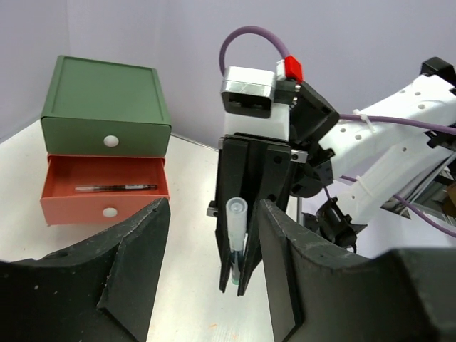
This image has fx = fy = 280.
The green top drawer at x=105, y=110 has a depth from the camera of 0.439 meters.
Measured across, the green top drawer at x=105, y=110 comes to 0.182 meters.
